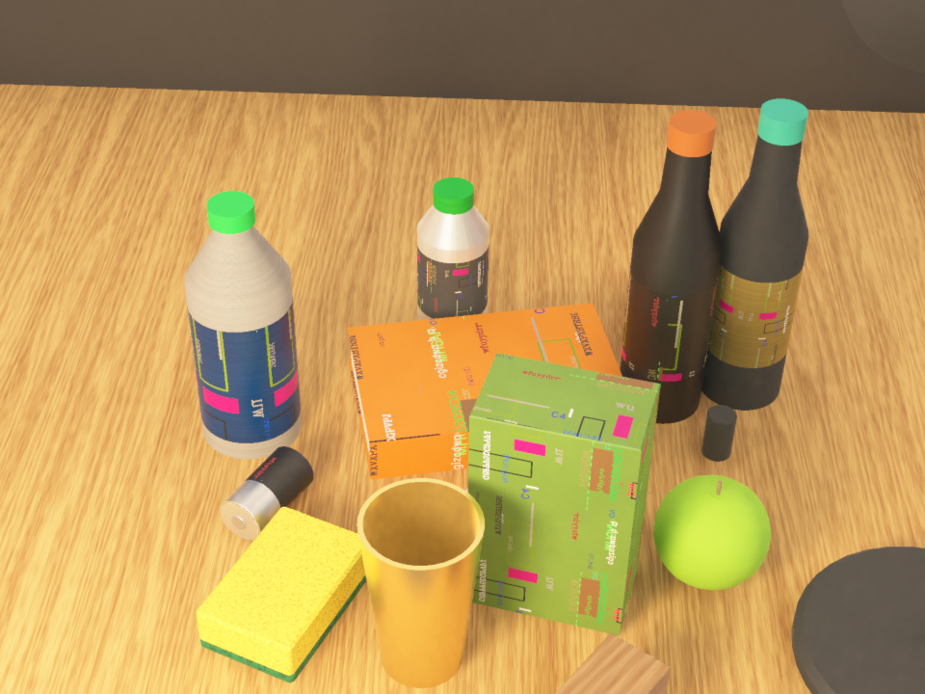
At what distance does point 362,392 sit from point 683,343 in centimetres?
22.4

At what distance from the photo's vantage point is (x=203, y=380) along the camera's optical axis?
40.32 inches

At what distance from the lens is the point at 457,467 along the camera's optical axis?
104.8cm

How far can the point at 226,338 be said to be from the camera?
3.240ft

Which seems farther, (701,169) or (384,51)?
(384,51)

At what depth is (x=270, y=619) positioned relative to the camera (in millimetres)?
902

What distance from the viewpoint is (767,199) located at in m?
1.002

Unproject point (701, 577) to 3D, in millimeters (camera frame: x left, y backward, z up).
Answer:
(-147, -935, -142)

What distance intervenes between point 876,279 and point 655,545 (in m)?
0.384

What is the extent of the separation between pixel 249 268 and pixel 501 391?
200 mm

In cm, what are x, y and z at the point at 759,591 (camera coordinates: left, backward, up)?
(-18.9, -96.7, -15.5)

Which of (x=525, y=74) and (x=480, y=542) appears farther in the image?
(x=525, y=74)

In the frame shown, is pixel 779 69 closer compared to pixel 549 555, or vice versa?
pixel 549 555

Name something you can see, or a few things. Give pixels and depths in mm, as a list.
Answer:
- bottle (452, 253): 1112 mm
- cup (421, 596): 840 mm

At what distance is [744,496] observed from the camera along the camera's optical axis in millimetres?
941

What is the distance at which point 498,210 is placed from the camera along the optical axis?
1.297 metres

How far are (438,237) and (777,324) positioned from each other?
0.250 metres

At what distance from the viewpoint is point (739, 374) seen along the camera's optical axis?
1081 millimetres
